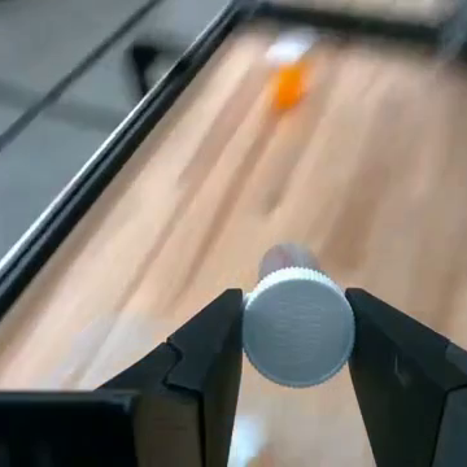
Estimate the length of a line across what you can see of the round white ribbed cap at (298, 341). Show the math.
Actual span ≈ 2.7 cm
Endpoints: (298, 267), (298, 385)
Apparent span = 385 - 267 = 118 px
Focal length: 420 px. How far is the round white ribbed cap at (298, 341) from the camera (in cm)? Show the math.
Distance from the camera = focal length * actual span / apparent span = 420 * 2.7 / 118 = 9.6 cm
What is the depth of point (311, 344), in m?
0.097
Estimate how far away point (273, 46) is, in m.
0.610
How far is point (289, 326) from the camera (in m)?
0.096
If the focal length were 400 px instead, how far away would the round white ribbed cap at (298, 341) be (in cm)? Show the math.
Distance from the camera = focal length * actual span / apparent span = 400 * 2.7 / 118 = 9.2 cm
